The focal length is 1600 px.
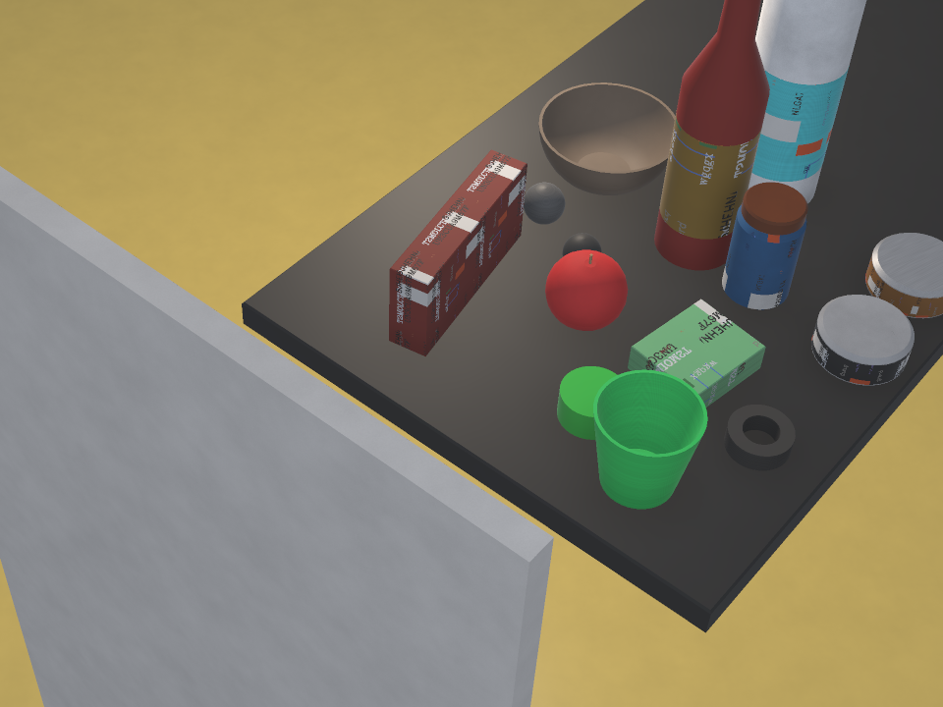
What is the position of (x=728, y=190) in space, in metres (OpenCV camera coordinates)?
(0.228, -0.144, 1.419)

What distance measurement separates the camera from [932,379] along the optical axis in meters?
2.392

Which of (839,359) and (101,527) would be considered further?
(839,359)

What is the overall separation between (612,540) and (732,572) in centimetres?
9.7

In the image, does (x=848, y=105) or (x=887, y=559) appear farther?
(x=887, y=559)

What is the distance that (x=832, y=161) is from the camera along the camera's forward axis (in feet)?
5.262

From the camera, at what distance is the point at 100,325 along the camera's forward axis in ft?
3.140

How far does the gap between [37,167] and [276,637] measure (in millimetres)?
1747

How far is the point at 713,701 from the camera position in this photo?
78.83 inches

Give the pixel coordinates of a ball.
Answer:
[544,203]

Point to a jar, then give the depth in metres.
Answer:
[765, 245], 1.392 metres

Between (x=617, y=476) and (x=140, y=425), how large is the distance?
42.1 cm

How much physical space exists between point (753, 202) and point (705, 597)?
0.361 meters

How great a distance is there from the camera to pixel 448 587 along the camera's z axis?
859mm

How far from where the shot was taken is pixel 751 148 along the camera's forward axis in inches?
54.96

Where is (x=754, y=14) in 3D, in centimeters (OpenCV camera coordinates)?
(23.2, -27.8, 131.0)

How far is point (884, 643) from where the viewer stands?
6.797ft

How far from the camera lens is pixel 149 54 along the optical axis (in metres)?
2.843

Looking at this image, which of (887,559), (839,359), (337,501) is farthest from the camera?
(887,559)
